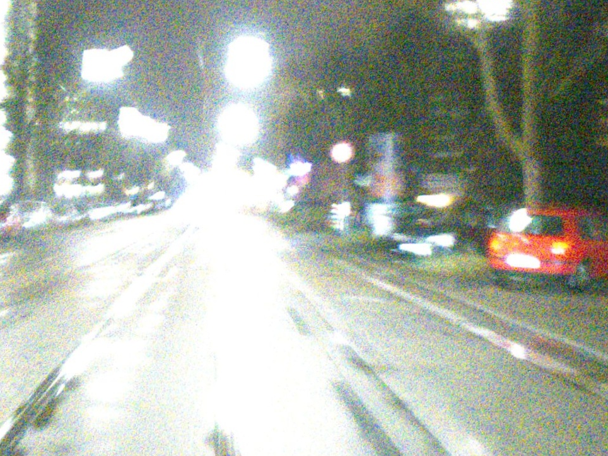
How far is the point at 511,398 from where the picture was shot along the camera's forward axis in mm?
8306

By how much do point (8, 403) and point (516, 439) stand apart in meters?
3.76

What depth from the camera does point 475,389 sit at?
345 inches

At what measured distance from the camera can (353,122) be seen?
36822 millimetres

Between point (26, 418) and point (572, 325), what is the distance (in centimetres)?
814

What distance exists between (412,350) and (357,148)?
26205 millimetres

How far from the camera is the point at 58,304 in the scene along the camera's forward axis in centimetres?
1488

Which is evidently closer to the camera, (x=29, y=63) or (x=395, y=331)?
(x=395, y=331)

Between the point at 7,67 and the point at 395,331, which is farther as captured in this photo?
the point at 7,67

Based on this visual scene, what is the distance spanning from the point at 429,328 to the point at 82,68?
1412 inches

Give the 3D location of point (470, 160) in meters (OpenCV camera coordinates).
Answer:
(7.24, -2.81, 44.91)

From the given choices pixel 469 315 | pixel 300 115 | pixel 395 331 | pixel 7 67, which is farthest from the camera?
pixel 7 67

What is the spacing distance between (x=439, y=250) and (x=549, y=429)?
57.8 ft

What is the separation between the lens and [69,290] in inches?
658

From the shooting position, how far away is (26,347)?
34.6 feet

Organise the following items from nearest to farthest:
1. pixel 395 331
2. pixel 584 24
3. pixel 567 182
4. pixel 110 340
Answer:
pixel 110 340 < pixel 395 331 < pixel 584 24 < pixel 567 182

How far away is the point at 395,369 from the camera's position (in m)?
9.63

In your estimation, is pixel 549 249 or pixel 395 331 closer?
pixel 395 331

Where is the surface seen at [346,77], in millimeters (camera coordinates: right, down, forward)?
(1532, -5159, 36651)

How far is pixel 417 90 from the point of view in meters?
36.4

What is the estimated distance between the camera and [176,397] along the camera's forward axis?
8.05m

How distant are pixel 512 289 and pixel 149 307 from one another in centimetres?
731

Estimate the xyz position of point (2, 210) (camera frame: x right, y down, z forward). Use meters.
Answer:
(-12.27, -0.65, 40.77)
